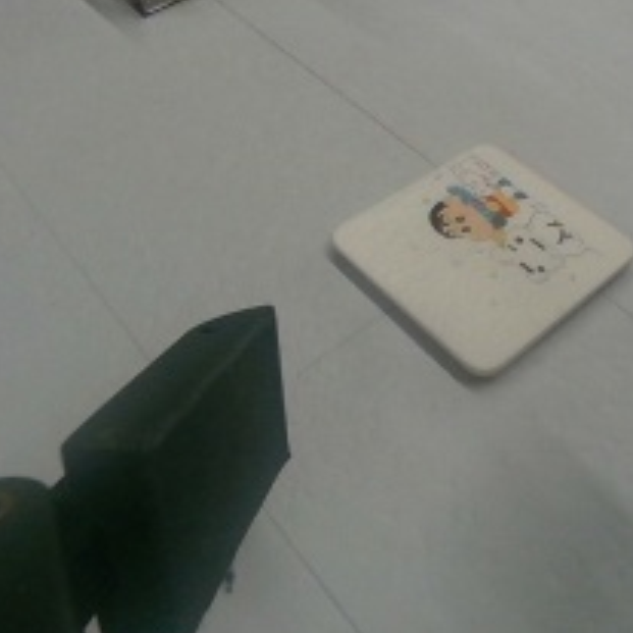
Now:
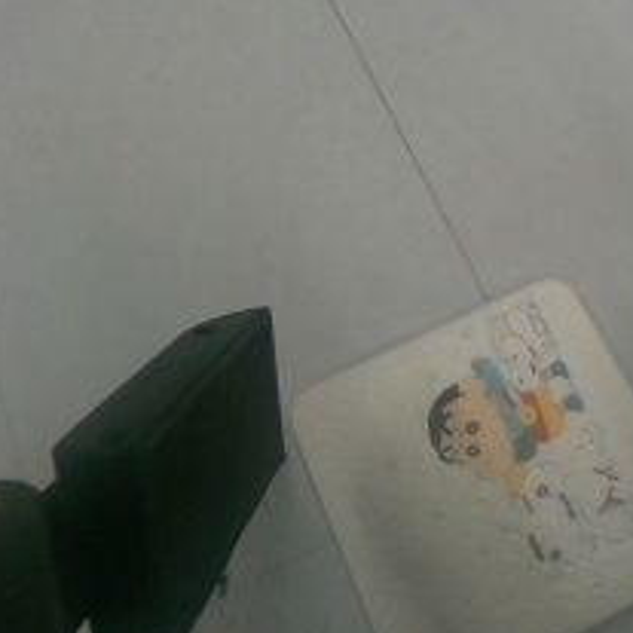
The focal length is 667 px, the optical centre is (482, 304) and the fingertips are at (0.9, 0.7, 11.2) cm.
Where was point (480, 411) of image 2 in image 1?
[462, 211]
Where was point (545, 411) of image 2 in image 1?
[504, 202]
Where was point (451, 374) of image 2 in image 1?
[435, 197]
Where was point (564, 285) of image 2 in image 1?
[491, 145]
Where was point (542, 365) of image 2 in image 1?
[493, 182]
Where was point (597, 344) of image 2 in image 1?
[522, 167]
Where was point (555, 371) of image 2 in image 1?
[502, 183]
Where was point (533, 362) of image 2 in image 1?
[486, 182]
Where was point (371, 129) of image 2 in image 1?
[330, 103]
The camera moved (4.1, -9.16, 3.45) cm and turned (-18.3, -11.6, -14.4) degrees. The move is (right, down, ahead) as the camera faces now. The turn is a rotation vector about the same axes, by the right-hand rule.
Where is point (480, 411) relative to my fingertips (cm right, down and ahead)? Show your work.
Match in image 1: (462, 211)
Lens distortion: small
With the camera's turn undone = (462, 211) rotated by (18.3, 11.6, 14.4) degrees = (659, -11)
Disparity in y = -11 − 411 = -422 px
Pixels from centre = -11 − 304 = -315 px
Depth = (focal length × move down − pixels from centre × move ahead) ÷ disparity = (667 × (-9.16) − (-315) × 3.45) ÷ (-422) = (-6109.72 − (-1086.75)) ÷ (-422) = -5022.97 ÷ (-422) = 11.9 cm
Right of the camera = (x − centre x) × depth ÷ focal length = (480 − 482) × 11.9 ÷ 667 = 0.0 cm
Down from the camera = (y − centre y) × depth ÷ focal length = (411 − 304) × 11.9 ÷ 667 = 1.9 cm
Offset = (right, down, depth) − fingertips = (0.0, 1.9, 11.9) − (0.9, 0.7, 11.2) = (-0.9, 1.2, 0.7) cm
Would the fingertips close on that exact spot? maybe
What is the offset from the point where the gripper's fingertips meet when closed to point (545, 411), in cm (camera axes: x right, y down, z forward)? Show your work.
Match in image 1: (504, 202)
Lens distortion: small
With the camera's turn undone = (504, 202) rotated by (18.3, 11.6, 14.4) degrees = (710, -13)
Disparity in y = -13 − 411 = -424 px
Pixels from centre = -13 − 304 = -317 px
Depth = (focal length × move down − pixels from centre × move ahead) ÷ disparity = (667 × (-9.16) − (-317) × 3.45) ÷ (-424) = (-6109.72 − (-1093.65)) ÷ (-424) = -5016.07 ÷ (-424) = 11.8 cm
Right of the camera = (x − centre x) × depth ÷ focal length = (545 − 482) × 11.8 ÷ 667 = 1.1 cm
Down from the camera = (y − centre y) × depth ÷ focal length = (411 − 304) × 11.8 ÷ 667 = 1.9 cm
Offset = (right, down, depth) − fingertips = (1.1, 1.9, 11.8) − (0.9, 0.7, 11.2) = (0.2, 1.2, 0.6) cm
Would the fingertips close on that exact spot? maybe
